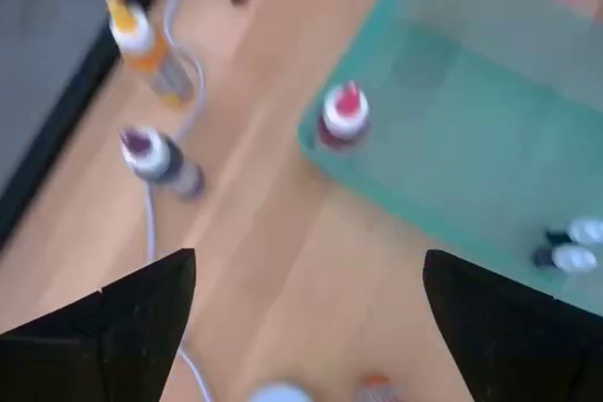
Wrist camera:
Along the approach vector, what's the offset from the TCP to the red-capped bottle at (344,123), in inches? No need to be exact.
=> About 5 in.
Along the approach vector, what's the offset from the TCP to the red cap at (348,101), in inches? No need to be exact.
=> About 5 in.
The red-capped bottle at (344,123) is on the left or the right of the end effector?
=> Right, I think.
In the gripper's frame, what's the up/down move from the current aim to the red-capped bottle at (344,123), in inches? No need to be exact.
=> Approximately 1 in up.
